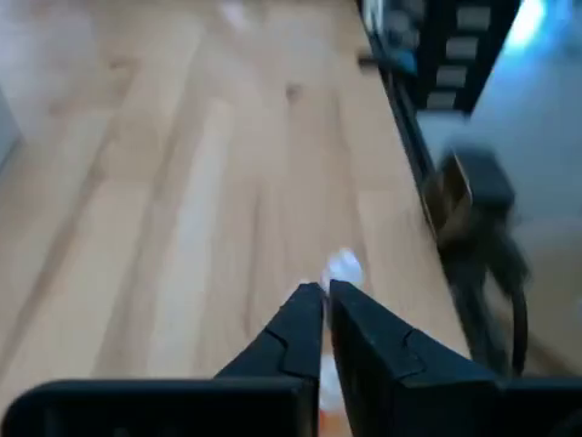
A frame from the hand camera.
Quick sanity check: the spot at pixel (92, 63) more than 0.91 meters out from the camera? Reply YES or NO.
NO.
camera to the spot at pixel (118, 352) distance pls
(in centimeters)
Close to 18 centimeters.
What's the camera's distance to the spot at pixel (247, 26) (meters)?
About 0.45 meters from the camera.
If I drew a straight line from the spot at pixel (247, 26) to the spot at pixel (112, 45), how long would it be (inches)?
Best guess: 6 inches.
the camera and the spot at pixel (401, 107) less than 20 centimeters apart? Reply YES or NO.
NO.
